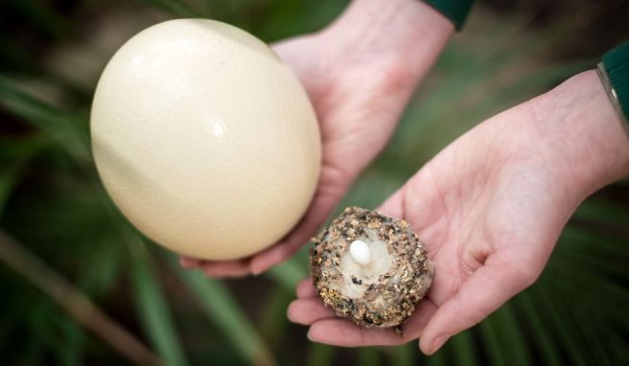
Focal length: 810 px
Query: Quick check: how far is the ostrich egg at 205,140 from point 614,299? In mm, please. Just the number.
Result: 250
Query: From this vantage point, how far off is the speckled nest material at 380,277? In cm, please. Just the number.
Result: 42.8
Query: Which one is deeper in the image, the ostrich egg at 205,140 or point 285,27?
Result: point 285,27
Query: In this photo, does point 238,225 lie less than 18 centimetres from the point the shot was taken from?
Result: Nope.
